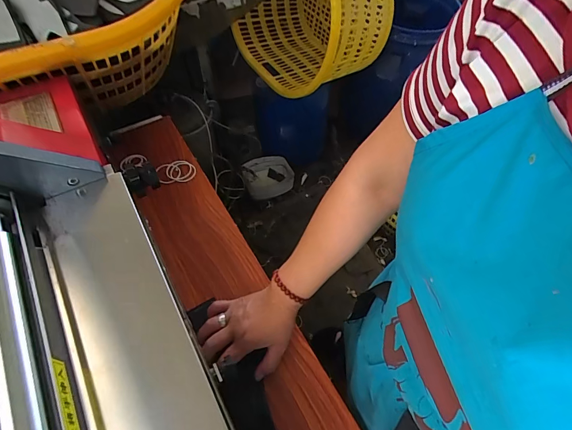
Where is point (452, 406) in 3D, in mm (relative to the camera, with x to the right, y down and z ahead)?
(98, 112, 209)

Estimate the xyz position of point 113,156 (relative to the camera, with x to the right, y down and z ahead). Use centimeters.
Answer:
(-33.7, -11.5, 69.6)

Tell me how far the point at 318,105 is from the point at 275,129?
19.7cm

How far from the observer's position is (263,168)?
152.1cm

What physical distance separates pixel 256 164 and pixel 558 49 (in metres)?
1.36

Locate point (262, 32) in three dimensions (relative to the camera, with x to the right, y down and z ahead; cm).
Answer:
(-9.3, -72.6, 141.7)

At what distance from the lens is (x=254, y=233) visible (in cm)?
140.4

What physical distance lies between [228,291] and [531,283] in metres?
0.46

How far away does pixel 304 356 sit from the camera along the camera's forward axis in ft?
1.68

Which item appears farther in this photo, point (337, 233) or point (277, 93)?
point (277, 93)

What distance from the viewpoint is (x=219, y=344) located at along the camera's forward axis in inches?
18.64

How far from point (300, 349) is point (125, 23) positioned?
52.4 cm

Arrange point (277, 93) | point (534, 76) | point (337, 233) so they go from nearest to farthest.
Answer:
point (534, 76) < point (337, 233) < point (277, 93)

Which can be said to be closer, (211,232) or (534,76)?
(534,76)

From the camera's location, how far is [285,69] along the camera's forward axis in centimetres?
134.2

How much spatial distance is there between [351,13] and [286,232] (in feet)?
2.52

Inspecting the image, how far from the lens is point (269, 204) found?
1.50m

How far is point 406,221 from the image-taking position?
25.6 centimetres

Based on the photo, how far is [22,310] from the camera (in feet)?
1.06

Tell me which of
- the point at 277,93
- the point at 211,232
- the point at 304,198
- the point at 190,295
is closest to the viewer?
the point at 190,295

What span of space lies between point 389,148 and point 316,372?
329 millimetres

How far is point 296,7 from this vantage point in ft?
4.65

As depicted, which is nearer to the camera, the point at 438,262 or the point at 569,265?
the point at 569,265
